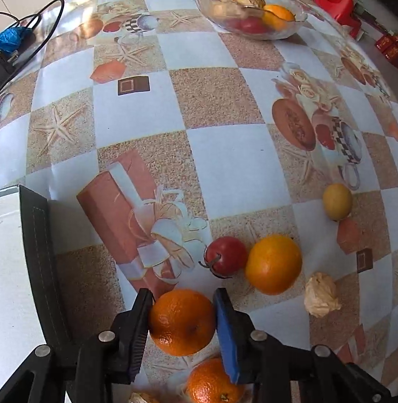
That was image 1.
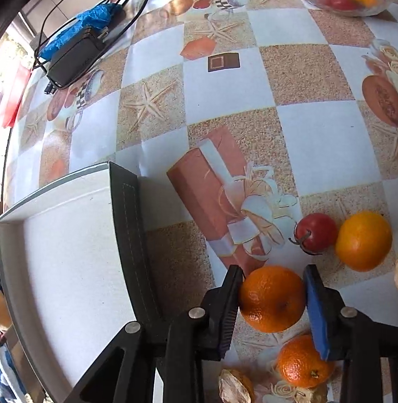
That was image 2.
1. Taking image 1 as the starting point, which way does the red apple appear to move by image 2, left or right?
right
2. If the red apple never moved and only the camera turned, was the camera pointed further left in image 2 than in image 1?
yes
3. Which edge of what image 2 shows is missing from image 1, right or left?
left
